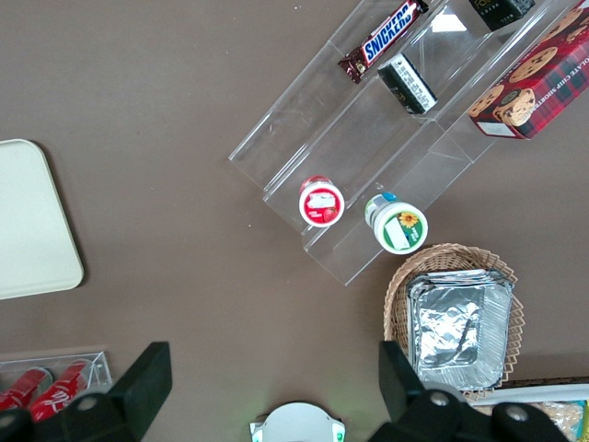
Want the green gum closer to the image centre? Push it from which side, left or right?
Right.
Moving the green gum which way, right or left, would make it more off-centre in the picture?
Right.
